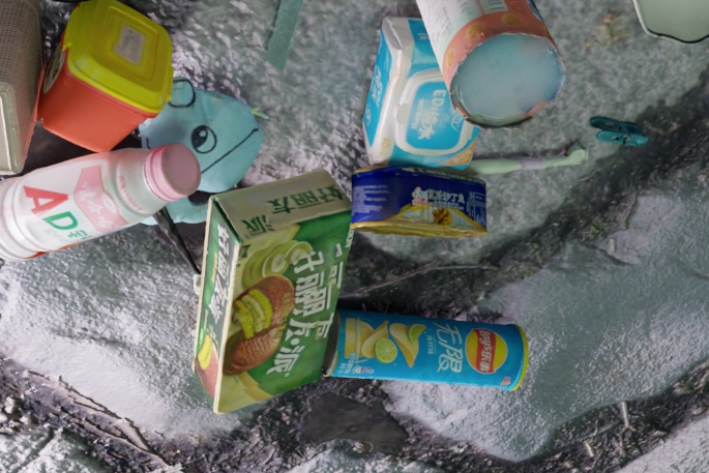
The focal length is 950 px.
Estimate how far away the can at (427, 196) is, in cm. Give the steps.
Opposite edges: (350, 200), (486, 207)
Physical size across the view ≈ 11.7 cm
Size in pixels = √((486 − 350)² + (207 − 200)²) = 136 px
Depth = focal length × physical size ÷ size in pixels = 950 × 11.7 ÷ 136 = 81.7 cm
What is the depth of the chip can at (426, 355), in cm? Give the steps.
Opposite edges: (329, 342), (528, 358)
Physical size across the view ≈ 20.7 cm
Size in pixels = √((528 − 329)² + (358 − 342)²) = 200 px
Depth = focal length × physical size ÷ size in pixels = 950 × 20.7 ÷ 200 = 98.3 cm
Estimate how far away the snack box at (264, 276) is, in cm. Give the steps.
Opposite edges: (284, 179), (260, 401)
Physical size across the view ≈ 20.4 cm
Size in pixels = √((284 − 260)² + (401 − 179)²) = 223 px
Depth = focal length × physical size ÷ size in pixels = 950 × 20.4 ÷ 223 = 86.9 cm
